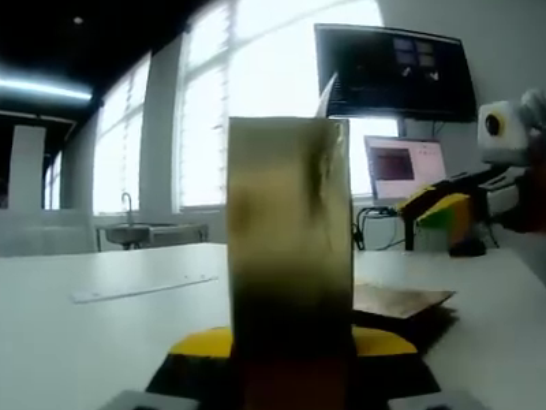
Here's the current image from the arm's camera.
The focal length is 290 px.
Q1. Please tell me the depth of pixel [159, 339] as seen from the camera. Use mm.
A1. 267 millimeters

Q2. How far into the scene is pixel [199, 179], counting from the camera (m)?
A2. 2.497 meters

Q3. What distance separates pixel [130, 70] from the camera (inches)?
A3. 147.8 inches

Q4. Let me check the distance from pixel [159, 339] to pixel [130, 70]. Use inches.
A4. 182.4 inches

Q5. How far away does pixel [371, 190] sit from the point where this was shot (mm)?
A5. 940 millimeters

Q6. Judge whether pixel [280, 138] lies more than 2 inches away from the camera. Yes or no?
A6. yes

